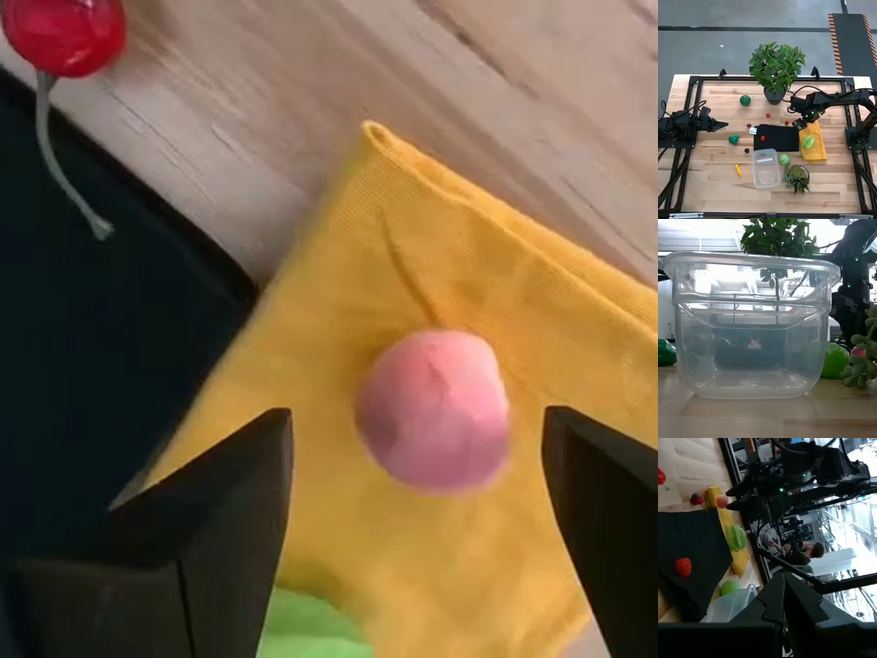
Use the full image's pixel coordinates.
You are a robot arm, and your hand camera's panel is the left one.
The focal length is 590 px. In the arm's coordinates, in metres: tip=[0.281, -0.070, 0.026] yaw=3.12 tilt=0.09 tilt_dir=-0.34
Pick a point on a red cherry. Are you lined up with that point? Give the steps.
Red cherry: at (63, 28)
Spot straight below the gripper: (428, 426)
Gap right in the picture ≈ -0.070 m
Gap up in the picture ≈ 0.071 m
Picture right, in the arm's axes = (cos(yaw), sin(yaw)) = (cos(3.12), sin(3.12)) = (-1.000, 0.022)
Picture up, in the arm's axes = (-sin(yaw), cos(yaw)) = (-0.022, -1.000)
Move = gap right × picture right + gap up × picture up = -0.070 × (-1.000, 0.022) + 0.071 × (-0.022, -1.000) = (0.068, -0.073) m
Target = tip + move = (0.281, -0.070) + (0.068, -0.073) = (0.349, -0.143) m
Length of the move = √(0.068² + (-0.073)²) = 0.100 m
Lined up (within 0.02 m)? 0.100 ≥ 0.02, so no
